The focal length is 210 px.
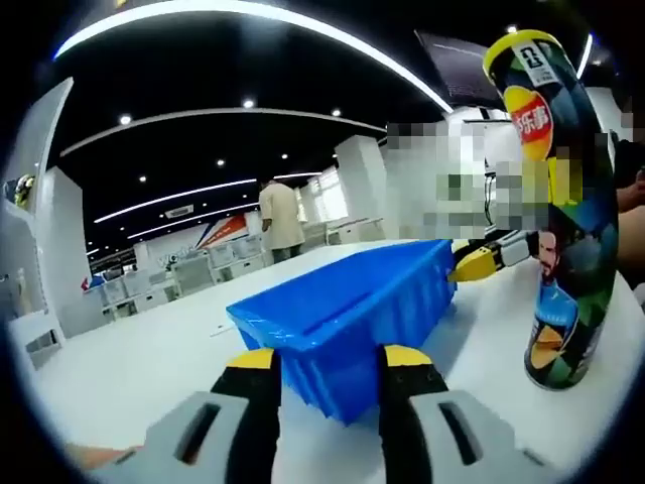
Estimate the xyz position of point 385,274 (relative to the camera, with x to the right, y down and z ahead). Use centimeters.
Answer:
(8.4, 4.4, 31.6)

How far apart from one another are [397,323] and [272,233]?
2138 mm

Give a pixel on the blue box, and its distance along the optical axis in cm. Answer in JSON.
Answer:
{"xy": [348, 303], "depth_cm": 30.5}

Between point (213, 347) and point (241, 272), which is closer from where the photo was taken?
point (213, 347)

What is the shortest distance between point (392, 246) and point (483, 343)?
0.189 meters

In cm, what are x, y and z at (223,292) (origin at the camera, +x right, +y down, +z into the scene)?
(-37.4, 16.5, 66.6)

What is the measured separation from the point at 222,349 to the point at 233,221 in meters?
7.192

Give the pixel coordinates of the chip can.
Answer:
(557, 201)

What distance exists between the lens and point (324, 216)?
20.691 feet

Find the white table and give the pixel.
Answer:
(132,333)

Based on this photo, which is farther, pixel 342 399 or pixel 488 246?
pixel 488 246

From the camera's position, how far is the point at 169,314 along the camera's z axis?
522mm

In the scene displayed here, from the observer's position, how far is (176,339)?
1.042 ft

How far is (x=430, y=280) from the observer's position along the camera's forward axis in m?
0.177

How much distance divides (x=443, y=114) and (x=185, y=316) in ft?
16.616

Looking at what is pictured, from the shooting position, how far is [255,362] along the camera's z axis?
3.39 inches

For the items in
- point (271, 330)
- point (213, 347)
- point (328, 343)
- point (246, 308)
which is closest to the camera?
point (328, 343)

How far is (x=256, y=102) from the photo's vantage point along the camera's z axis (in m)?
2.413

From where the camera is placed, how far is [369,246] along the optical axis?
844 millimetres

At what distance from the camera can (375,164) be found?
435.5cm
